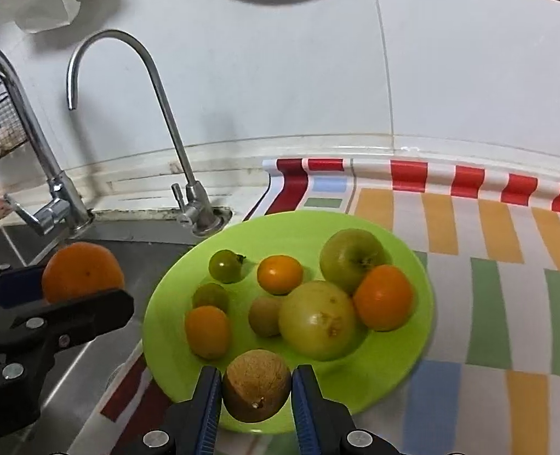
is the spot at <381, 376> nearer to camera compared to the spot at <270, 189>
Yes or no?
yes
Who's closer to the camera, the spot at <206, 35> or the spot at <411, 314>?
the spot at <411, 314>
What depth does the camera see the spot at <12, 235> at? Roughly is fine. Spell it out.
sixty-one centimetres
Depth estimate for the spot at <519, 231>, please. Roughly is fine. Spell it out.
twenty-nine centimetres
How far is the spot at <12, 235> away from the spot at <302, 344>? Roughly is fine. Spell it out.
seventy-six centimetres
